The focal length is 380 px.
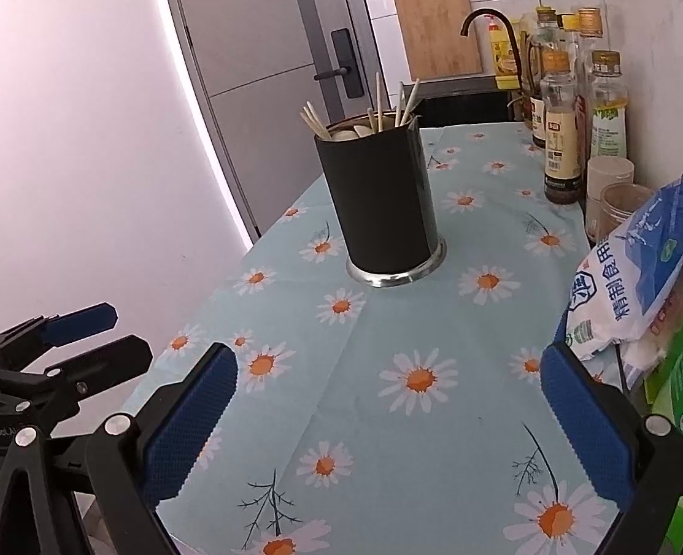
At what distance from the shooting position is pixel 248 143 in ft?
5.481

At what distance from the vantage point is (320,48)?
1266mm

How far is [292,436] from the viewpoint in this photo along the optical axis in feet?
0.941

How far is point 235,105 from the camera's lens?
156.6cm

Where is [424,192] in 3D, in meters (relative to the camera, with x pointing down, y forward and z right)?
(-0.088, 0.377, 0.086)

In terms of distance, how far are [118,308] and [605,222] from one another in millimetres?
1664

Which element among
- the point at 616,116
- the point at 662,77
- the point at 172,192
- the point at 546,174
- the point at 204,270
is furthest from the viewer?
the point at 204,270

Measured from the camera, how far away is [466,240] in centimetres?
43.3

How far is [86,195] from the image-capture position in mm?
1233

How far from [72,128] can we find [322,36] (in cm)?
106.2

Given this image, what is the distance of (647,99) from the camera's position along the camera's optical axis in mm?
262

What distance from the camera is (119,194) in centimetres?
136.8

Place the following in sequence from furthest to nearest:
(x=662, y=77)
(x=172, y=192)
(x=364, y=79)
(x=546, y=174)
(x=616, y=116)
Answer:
(x=172, y=192), (x=364, y=79), (x=546, y=174), (x=616, y=116), (x=662, y=77)

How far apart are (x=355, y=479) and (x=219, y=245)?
1.814 m

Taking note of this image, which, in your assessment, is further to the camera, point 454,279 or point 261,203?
point 261,203

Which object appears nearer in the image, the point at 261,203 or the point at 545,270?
the point at 545,270

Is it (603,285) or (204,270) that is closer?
(603,285)

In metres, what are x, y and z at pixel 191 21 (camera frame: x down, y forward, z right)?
(-1.144, 1.341, -0.739)

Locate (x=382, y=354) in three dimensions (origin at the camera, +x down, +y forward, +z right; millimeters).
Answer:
(69, 333, 36)

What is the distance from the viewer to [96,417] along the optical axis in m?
1.269

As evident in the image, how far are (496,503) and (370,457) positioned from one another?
0.096m

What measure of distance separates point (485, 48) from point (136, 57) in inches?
57.31

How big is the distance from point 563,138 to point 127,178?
158.8 centimetres
